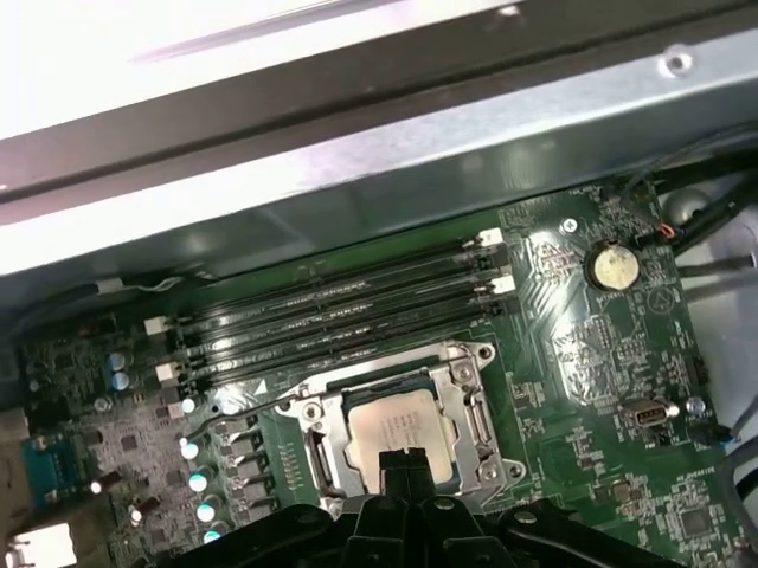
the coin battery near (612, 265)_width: 2cm.
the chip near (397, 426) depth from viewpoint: 21cm.
